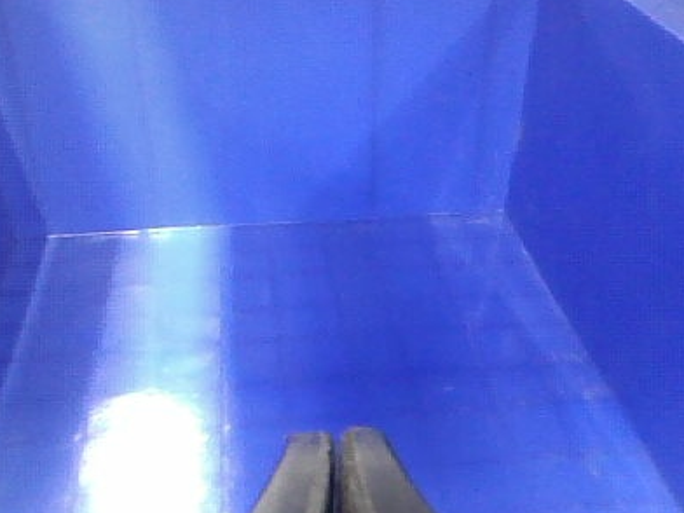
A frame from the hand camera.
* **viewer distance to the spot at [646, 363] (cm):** 38
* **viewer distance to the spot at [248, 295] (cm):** 49
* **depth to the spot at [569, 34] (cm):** 45
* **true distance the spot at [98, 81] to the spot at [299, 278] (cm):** 16
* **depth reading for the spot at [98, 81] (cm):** 49
